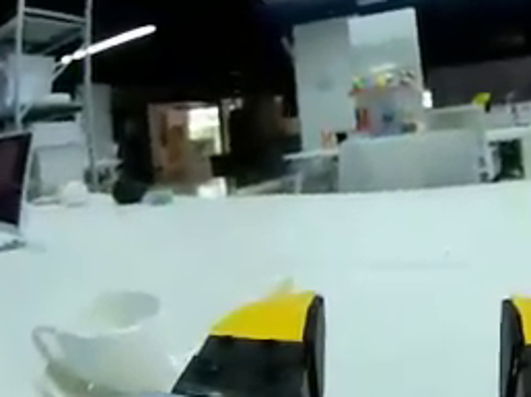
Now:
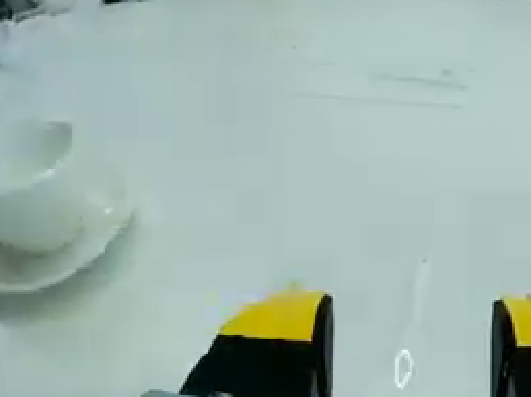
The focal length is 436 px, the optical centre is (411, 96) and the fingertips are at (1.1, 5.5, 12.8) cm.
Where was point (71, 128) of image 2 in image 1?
[150, 296]
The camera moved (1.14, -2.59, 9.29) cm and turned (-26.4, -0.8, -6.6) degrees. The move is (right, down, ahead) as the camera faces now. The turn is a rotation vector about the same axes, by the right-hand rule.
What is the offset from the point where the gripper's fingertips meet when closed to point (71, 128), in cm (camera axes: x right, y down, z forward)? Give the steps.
Match in image 1: (150, 296)
Lens distortion: too large to triangulate
Estimated depth: about 22.2 cm
Right of the camera: about -22.5 cm
Down from the camera: about 2.1 cm
From the fingertips = (right, down, depth) - fingertips = (-22.5, 2.1, 22.2) - (1.1, 5.5, 12.8) = (-23.6, -3.4, 9.4) cm
Would closing now pinch that exact spot? no
